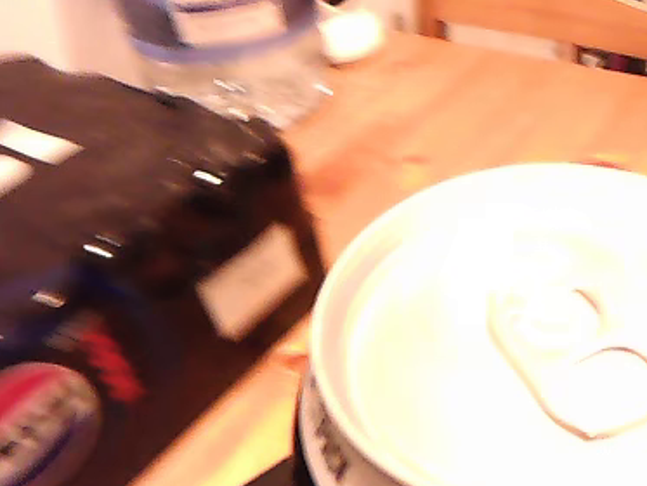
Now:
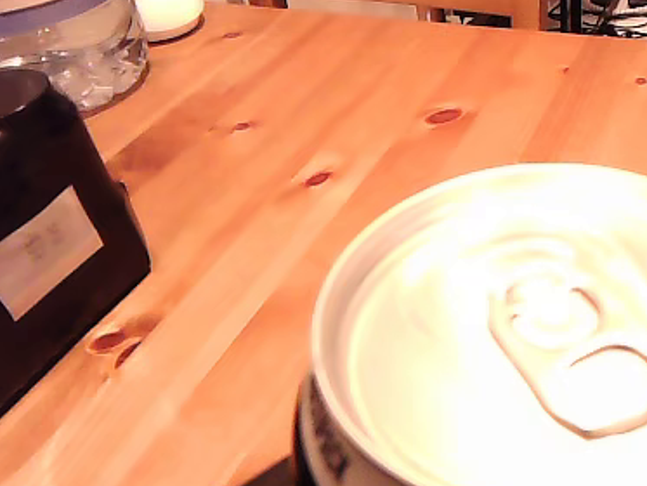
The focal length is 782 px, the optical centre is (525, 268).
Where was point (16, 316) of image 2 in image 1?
[231, 335]
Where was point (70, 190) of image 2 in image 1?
[276, 224]
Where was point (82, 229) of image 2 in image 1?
[286, 261]
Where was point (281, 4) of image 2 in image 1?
[445, 34]
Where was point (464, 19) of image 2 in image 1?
[615, 60]
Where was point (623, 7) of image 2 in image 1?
out of view
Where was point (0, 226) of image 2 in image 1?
[225, 258]
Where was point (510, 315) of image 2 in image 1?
moved
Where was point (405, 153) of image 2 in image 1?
hidden
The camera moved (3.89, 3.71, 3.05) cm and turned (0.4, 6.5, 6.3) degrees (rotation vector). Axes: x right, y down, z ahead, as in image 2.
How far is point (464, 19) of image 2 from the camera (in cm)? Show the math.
Match in image 1: (615, 60)
Lens distortion: small
Without the rotation = (615, 60) rotated by (-0.4, -6.5, -6.3) degrees = (503, 63)
Disparity in y = 63 - 19 = 44 px
Pixels from centre = 63 - 268 = -205 px
Depth = (focal length · move down - pixels from centre · move ahead) / disparity = (782 · 3.71 - (-205) · 3.05) / 44 = (2901.22 - (-625.25)) / 44 = 3526.47 / 44 = 80.1 cm
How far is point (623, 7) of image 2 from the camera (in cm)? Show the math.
Match in image 1: out of view, so can't triangulate
Estimated depth ≈ 155.4 cm
